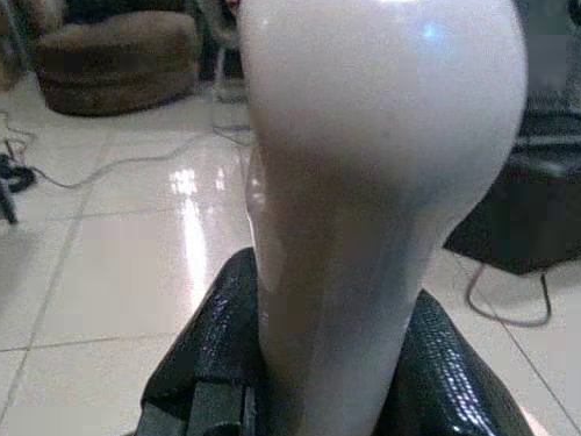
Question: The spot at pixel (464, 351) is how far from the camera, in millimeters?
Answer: 64 mm

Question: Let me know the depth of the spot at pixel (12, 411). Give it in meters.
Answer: 0.877 m

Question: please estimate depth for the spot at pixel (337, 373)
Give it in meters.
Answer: 0.060 m

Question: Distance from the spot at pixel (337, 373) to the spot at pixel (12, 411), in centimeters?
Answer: 104.6 cm

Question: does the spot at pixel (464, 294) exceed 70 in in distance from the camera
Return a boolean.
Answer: false

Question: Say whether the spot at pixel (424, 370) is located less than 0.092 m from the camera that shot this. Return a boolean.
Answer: true

